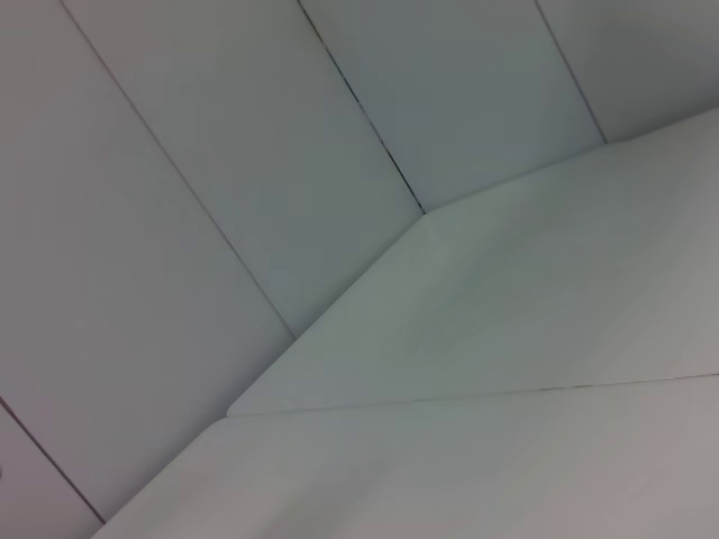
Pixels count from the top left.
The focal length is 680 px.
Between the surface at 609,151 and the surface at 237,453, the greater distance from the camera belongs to the surface at 609,151.
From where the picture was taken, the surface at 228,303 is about 41.2 inches away.
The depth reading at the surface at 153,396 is 37.5 inches.
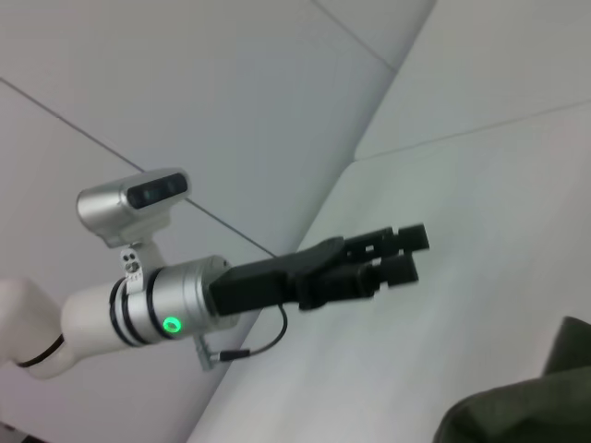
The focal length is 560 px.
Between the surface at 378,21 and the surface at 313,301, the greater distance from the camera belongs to the surface at 378,21.
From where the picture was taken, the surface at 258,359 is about 31.0 inches away.
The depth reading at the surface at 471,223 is 21.5 inches.
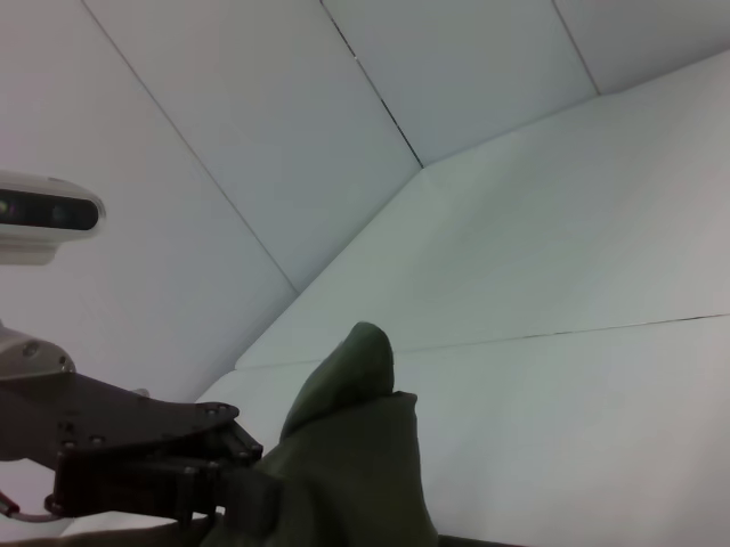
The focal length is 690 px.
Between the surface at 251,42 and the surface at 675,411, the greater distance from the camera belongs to the surface at 251,42.
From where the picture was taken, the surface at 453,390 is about 24.1 inches away.
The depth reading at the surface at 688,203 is 25.3 inches.
